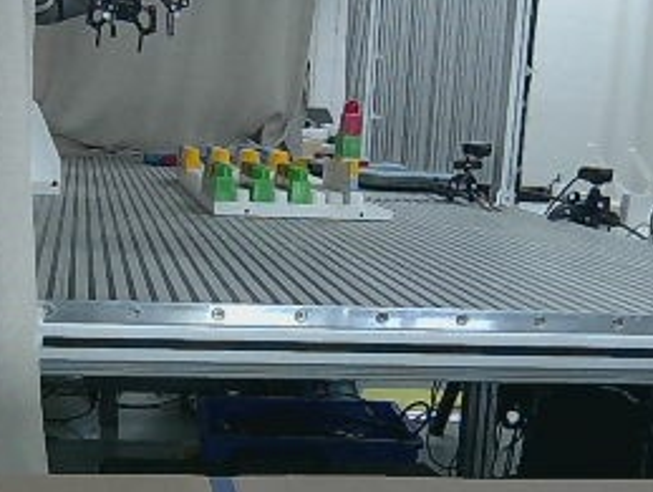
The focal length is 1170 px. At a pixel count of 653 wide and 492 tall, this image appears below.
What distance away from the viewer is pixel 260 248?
1.507 m

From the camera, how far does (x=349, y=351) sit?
1096 mm

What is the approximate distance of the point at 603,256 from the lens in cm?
160.9

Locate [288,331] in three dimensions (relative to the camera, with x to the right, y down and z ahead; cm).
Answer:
(-3.5, 7.9, 108.0)

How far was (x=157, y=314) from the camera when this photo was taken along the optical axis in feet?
3.500

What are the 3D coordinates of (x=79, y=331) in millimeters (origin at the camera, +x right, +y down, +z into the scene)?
(-221, 76, 1034)

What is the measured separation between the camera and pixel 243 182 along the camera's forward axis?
196.2 centimetres

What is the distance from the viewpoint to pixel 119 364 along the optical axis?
1.040 meters

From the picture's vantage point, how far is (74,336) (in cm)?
103.8

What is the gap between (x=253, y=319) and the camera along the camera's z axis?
1080 millimetres

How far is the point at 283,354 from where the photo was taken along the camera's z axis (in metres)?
1.083
